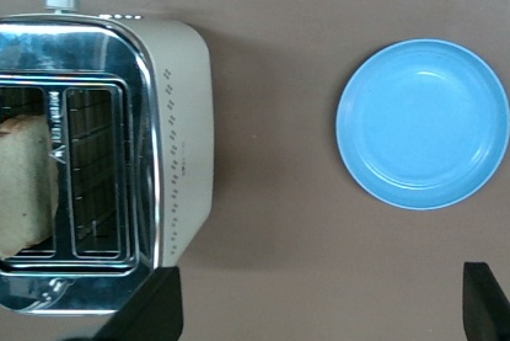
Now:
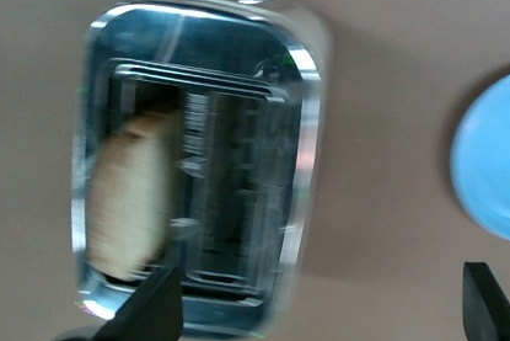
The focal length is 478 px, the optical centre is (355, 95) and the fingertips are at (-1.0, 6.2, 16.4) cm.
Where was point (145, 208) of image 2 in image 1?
[18, 194]
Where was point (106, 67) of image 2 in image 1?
out of view
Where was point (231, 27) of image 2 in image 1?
[72, 32]
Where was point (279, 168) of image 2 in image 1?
[133, 148]
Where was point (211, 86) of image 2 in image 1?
[65, 84]
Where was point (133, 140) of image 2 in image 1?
out of view
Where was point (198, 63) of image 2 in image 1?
[49, 65]
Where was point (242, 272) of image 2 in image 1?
[117, 246]
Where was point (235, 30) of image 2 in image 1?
[75, 34]
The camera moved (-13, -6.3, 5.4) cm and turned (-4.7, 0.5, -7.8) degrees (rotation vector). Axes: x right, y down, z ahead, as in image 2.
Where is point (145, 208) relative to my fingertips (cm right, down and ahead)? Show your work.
Match in image 1: (18, 194)
Lens distortion: small
Without the rotation = (18, 194) rotated by (4.7, -0.5, 7.8) degrees = (7, 108)
Shift in x = 7 − 145 = -138 px
Pixels from centre = 7 − 355 = -348 px
Depth = (focal length × move right − pixels from centre × move ahead) ÷ shift = (478 × (-13) − (-348) × 5.4) ÷ (-138) = (-6214 − (-1879.2)) ÷ (-138) = -4334.8 ÷ (-138) = 31.4 cm
Right of the camera = (x − centre x) × depth ÷ focal length = (145 − 355) × 31.4 ÷ 478 = -13.8 cm
Down from the camera = (y − centre y) × depth ÷ focal length = (208 − 95) × 31.4 ÷ 478 = 7.4 cm
From the fingertips = (right, down, depth) − fingertips = (-13.8, 7.4, 31.4) − (-1.0, 6.2, 16.4) = (-12.8, 1.2, 15.0) cm
Between the fingers? no
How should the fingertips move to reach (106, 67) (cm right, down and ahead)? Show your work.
Match in image 1: out of view, so can't triangulate
Depth by eye ≈ 30.1 cm
Right of the camera = (x − centre x) × depth ÷ focal length = (106 − 355) × 30.1 ÷ 478 = -15.7 cm
Down from the camera = (y − centre y) × depth ÷ focal length = (67 − 95) × 30.1 ÷ 478 = -1.8 cm
From the fingertips = (right, down, depth) − fingertips = (-15.7, -1.8, 30.1) − (-1.0, 6.2, 16.4) = (-14.7, -8.0, 13.7) cm
Between the fingers? no
